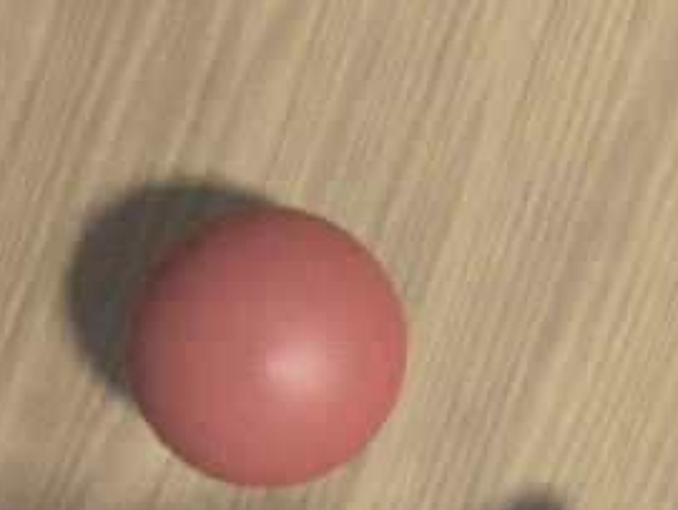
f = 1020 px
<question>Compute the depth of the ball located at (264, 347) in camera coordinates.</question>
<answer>Approximately 13.3 cm</answer>
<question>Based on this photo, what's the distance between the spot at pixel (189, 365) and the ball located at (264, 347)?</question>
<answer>Approximately 1.1 cm</answer>
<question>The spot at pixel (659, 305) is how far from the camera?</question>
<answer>Approximately 17.8 cm</answer>
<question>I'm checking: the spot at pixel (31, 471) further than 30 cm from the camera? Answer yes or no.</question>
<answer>No</answer>
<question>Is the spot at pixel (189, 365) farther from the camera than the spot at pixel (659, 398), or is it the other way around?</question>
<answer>The spot at pixel (659, 398)</answer>
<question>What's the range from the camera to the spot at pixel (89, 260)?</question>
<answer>Approximately 17.4 cm</answer>
